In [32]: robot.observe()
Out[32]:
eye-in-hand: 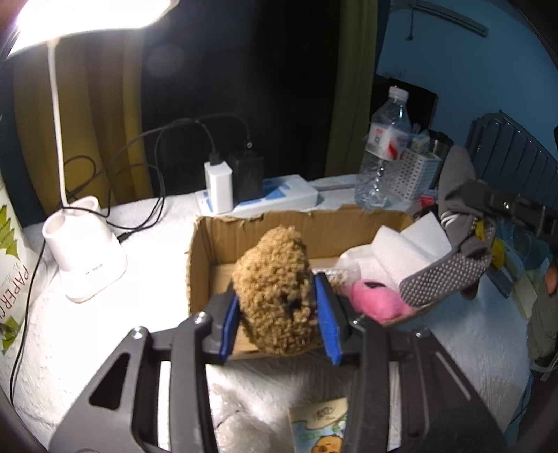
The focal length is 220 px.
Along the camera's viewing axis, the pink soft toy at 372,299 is 163 millimetres out.
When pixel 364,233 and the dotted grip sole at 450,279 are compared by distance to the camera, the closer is the dotted grip sole at 450,279.
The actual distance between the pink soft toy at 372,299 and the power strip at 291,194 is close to 214 millimetres.
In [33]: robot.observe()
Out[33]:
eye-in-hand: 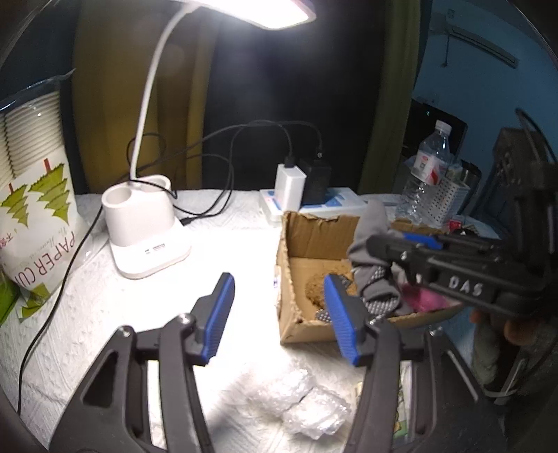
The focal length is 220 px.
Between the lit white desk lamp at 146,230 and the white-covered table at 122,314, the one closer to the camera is the white-covered table.
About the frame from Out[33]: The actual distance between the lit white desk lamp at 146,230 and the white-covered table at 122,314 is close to 105 millimetres.
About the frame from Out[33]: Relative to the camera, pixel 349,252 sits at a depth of 182 millimetres.
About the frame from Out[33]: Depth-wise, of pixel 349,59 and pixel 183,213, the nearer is pixel 183,213.
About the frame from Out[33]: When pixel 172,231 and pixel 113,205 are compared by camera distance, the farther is pixel 172,231.
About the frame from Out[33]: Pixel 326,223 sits 240 millimetres from the camera.
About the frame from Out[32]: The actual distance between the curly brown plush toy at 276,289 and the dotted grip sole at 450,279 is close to 115 millimetres.
